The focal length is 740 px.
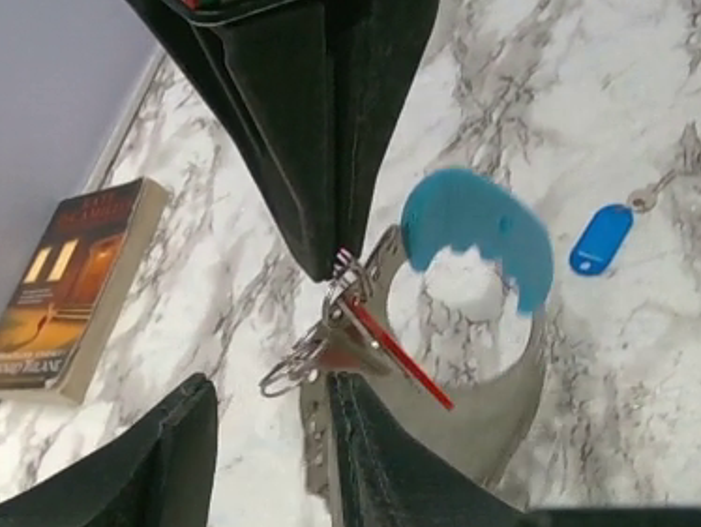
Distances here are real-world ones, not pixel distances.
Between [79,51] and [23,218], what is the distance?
185 millimetres

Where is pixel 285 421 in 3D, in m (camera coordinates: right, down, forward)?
(-0.040, 0.097, 0.446)

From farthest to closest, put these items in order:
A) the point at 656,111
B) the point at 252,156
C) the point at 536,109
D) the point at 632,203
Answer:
1. the point at 536,109
2. the point at 656,111
3. the point at 632,203
4. the point at 252,156

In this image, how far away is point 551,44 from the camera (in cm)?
53.4

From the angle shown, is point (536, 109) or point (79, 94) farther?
point (79, 94)

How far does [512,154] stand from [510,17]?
140 millimetres

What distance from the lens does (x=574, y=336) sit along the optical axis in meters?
0.398

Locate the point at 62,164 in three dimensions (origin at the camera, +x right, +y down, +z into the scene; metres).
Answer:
(-0.278, -0.096, 0.697)

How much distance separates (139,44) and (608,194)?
0.557m

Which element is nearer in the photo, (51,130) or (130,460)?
(130,460)

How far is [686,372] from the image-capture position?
363 mm

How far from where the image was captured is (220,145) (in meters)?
0.641

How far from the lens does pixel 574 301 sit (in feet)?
1.345

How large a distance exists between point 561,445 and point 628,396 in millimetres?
41

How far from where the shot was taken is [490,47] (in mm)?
559

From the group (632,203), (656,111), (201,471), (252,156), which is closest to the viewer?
(201,471)

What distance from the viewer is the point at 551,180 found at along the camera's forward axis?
1.522ft

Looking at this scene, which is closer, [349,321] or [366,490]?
[366,490]

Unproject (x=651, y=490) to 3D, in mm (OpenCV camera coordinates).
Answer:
(137, 104, 338)

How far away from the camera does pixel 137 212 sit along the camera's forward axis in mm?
601

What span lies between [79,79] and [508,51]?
42.1cm

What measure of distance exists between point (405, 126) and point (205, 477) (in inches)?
17.75

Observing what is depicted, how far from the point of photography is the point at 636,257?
40.9cm
